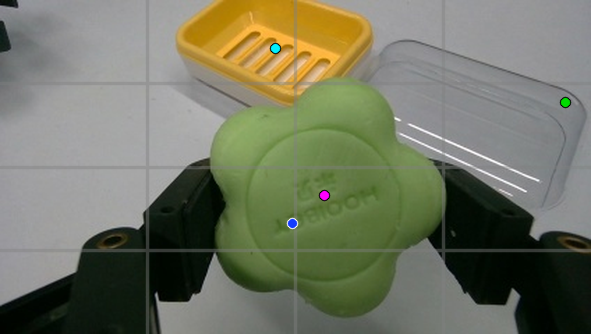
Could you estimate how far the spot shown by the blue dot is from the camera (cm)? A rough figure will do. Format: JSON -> {"estimate_cm": 7}
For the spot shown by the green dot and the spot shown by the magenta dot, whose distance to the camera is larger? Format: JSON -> {"estimate": "spot shown by the green dot"}
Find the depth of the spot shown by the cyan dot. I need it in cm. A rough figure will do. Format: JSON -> {"estimate_cm": 25}
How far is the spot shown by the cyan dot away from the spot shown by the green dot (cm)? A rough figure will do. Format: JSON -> {"estimate_cm": 21}
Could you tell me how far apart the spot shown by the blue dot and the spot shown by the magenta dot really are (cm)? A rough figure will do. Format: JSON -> {"estimate_cm": 1}
